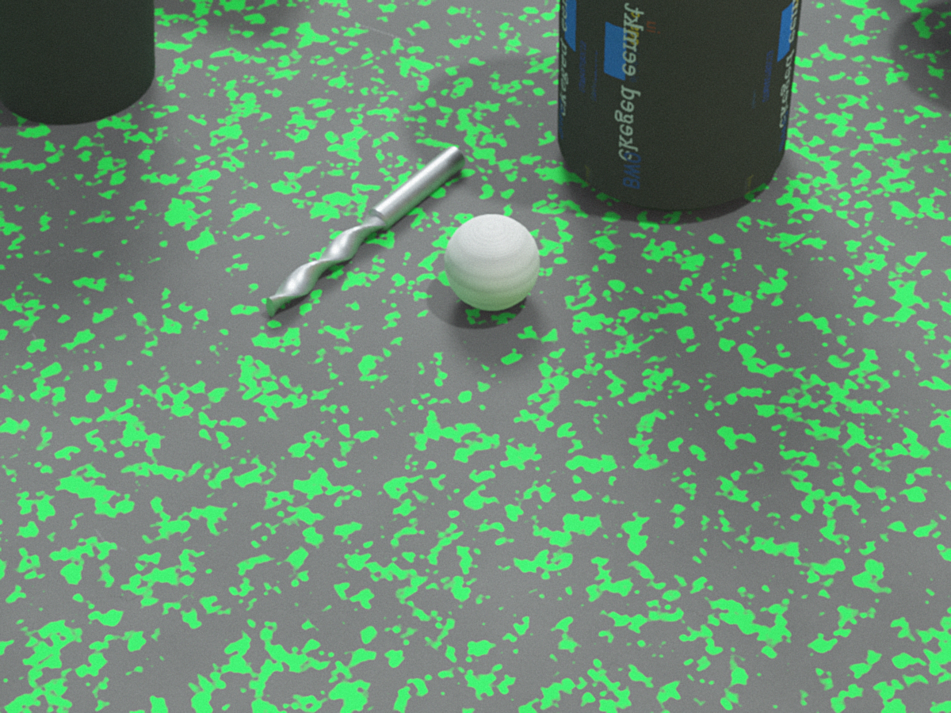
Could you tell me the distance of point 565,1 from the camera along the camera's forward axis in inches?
22.02

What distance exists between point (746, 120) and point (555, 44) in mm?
101

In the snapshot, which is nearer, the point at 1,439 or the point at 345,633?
the point at 345,633

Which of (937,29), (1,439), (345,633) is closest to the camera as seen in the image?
(345,633)

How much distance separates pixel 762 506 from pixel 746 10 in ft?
0.424

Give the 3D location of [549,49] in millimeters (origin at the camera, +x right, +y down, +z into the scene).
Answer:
(23, -95, 644)

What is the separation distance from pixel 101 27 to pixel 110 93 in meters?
0.026

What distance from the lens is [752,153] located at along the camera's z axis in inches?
22.61

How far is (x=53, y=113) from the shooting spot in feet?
2.028

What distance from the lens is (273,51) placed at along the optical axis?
646mm

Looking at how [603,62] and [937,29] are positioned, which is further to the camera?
[937,29]

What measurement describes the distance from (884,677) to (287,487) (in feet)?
0.498

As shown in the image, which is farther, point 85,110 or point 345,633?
point 85,110

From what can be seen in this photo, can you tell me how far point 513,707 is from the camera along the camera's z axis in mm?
468

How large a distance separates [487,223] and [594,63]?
5.3 cm

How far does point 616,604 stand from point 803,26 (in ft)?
0.785

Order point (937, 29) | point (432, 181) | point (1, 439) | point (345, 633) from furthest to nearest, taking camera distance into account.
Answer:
point (937, 29)
point (432, 181)
point (1, 439)
point (345, 633)

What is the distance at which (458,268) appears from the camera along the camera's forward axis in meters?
0.546

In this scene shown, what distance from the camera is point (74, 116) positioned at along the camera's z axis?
0.619 meters

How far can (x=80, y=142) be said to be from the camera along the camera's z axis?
0.616 metres

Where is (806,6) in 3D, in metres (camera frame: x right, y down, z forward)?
(0.105, -0.111, 0.658)

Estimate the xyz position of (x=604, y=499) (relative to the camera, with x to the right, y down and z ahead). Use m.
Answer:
(0.032, 0.035, 0.512)

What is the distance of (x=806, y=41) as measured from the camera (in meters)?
0.645
